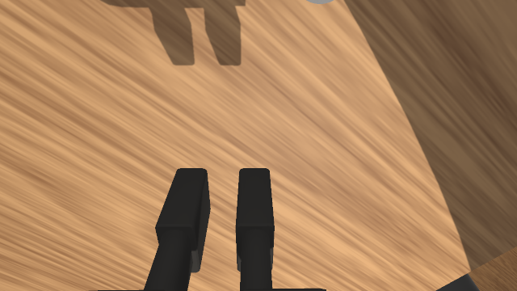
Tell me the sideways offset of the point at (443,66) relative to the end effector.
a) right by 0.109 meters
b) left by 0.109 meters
a
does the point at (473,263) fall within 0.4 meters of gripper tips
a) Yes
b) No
a
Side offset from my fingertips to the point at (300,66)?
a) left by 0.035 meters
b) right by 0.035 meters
b
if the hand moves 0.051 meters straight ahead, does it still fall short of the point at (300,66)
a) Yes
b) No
a
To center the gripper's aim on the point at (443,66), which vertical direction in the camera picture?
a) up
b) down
a
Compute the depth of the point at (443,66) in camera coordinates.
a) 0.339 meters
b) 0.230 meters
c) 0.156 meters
c
